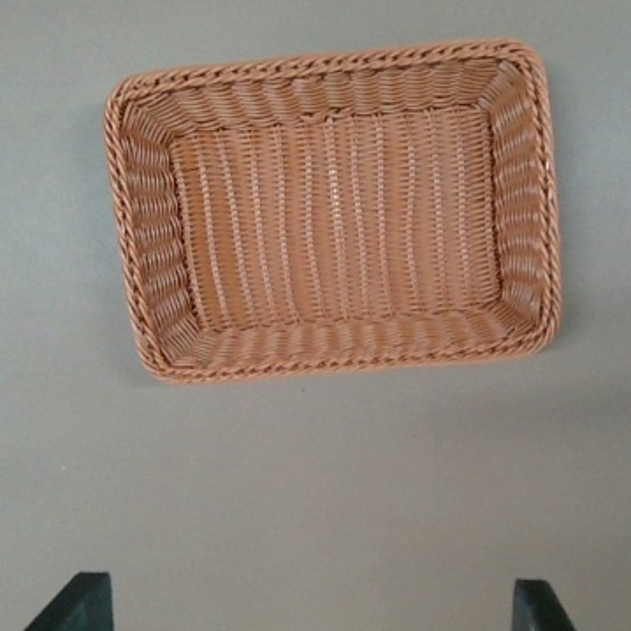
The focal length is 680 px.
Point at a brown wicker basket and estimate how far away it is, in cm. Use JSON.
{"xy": [326, 211], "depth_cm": 58.8}
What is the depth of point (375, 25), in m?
0.569
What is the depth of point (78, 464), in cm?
63.3
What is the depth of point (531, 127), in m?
0.531
